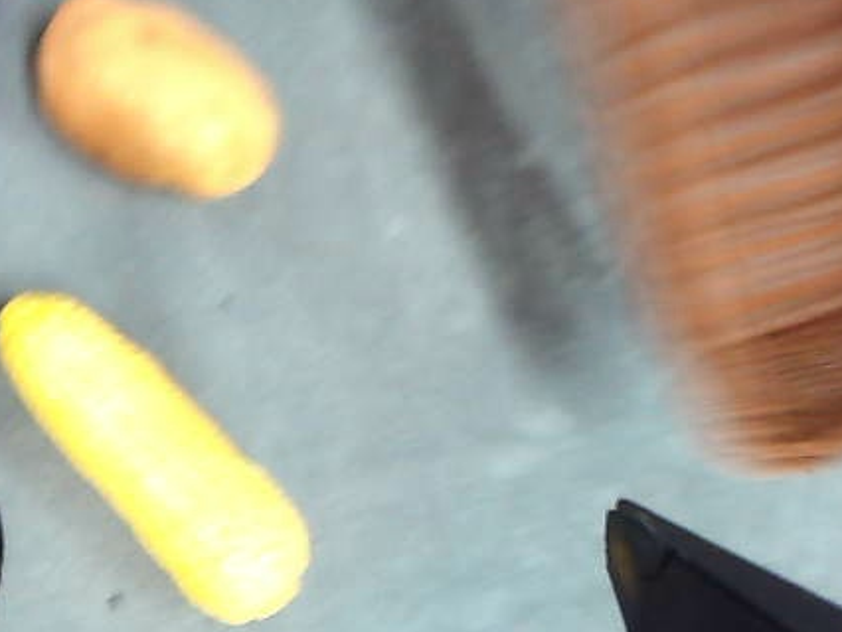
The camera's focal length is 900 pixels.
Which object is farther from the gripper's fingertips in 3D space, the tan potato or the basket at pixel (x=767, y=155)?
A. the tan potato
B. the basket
B
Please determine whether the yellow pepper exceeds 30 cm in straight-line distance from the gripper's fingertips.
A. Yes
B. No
B
